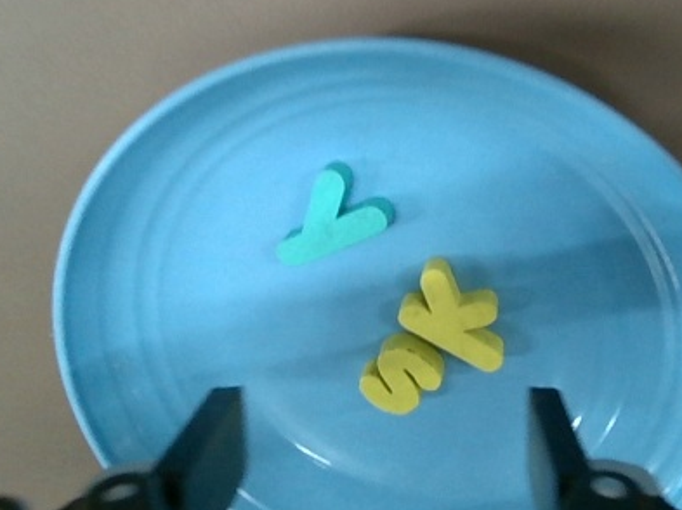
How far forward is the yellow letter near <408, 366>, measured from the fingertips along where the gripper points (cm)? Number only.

3.4

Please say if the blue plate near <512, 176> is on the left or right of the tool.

right

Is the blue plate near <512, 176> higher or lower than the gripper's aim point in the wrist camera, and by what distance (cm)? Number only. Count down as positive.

-5.7

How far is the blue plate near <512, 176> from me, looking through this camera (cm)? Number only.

17.9

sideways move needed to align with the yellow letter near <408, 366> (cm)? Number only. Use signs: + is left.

-0.5

